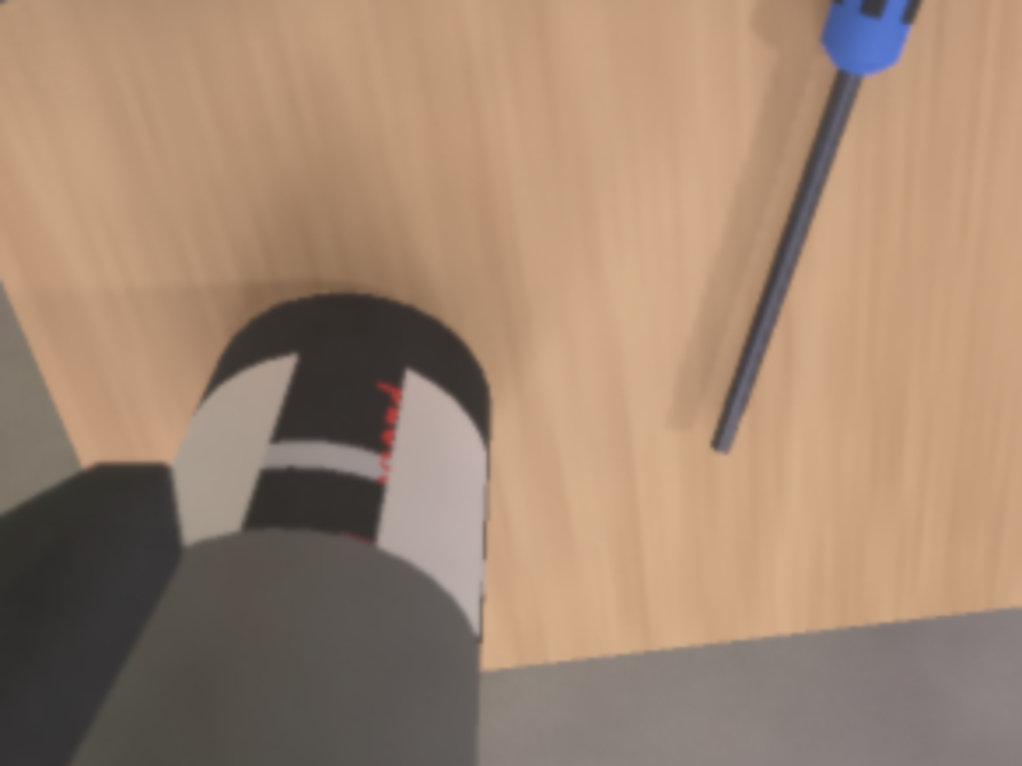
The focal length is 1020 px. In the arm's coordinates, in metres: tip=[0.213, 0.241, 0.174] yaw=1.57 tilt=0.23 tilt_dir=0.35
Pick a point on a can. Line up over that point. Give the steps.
Can: pixel (299, 641)
Going straight down, the gripper lands at: (578, 108)
Error right in the image ≈ -0.037 m
Error up in the image ≈ -0.032 m
Image right, in the arm's axes = (cos(yaw), sin(yaw)) = (cos(1.57), sin(1.57)) = (0.001, 1.000)
Image up, in the arm's axes = (-sin(yaw), cos(yaw)) = (-1.000, 0.001)
Move = error right · image right + error up · image up = -0.037 · (0.001, 1.000) + (-0.032) · (-1.000, 0.001) = (0.032, -0.037) m
New position = tip + move = (0.213, 0.241) + (0.032, -0.037) = (0.245, 0.204) m
Distance to move = √(0.032² + (-0.037)²) = 0.049 m
Lined up before the move (within 0.02 m)? 0.049 ≥ 0.02, so no
